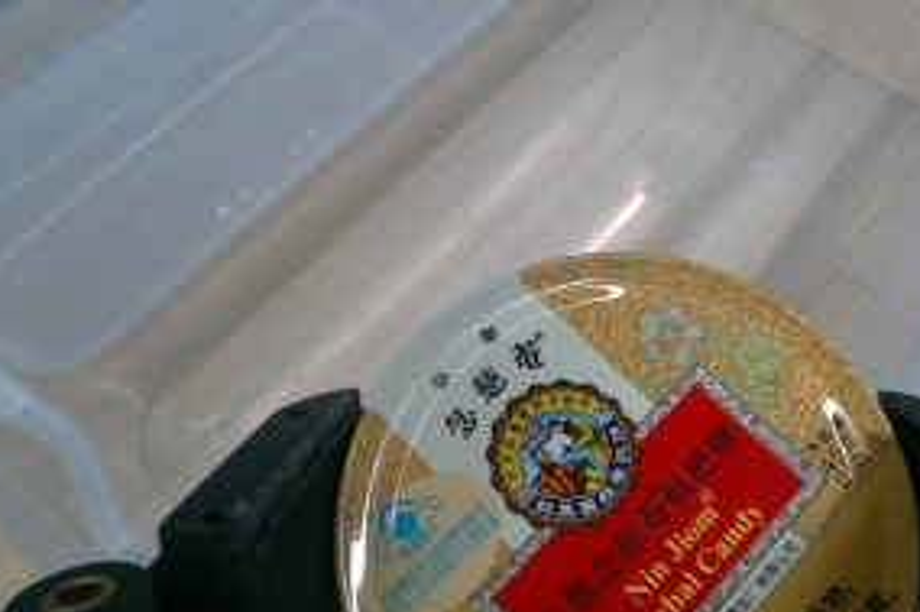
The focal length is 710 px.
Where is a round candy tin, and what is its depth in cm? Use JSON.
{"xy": [626, 526], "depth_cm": 7.9}
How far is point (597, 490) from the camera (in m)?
0.080
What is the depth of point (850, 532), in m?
0.080
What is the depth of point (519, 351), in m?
0.083
